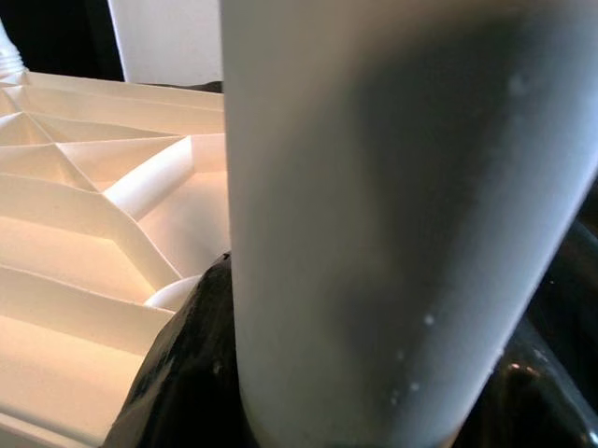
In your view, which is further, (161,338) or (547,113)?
(161,338)

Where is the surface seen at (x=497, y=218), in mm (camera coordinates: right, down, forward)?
(27, 0, 51)

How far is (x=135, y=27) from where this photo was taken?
22.35 inches

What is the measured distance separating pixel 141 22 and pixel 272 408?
644 millimetres

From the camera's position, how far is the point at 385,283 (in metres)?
0.055

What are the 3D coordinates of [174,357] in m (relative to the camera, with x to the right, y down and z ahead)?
(-0.019, 0.022, 0.058)

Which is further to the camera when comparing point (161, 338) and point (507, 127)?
point (161, 338)

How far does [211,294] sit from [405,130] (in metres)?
0.042

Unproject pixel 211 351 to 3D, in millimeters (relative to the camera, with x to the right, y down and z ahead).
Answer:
(-13, 21, 58)

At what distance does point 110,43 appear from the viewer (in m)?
0.568

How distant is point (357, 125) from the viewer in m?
0.048

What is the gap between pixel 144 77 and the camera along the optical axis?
1.977 feet

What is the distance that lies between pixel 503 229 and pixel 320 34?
35mm

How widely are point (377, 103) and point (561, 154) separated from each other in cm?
2.5

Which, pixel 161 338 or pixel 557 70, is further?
pixel 161 338

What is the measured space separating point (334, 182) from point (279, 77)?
0.016m

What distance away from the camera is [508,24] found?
42mm

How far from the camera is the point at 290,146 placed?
0.172 feet

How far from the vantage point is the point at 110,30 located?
22.03 inches

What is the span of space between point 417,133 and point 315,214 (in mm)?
17

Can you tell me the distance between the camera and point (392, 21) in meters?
0.044
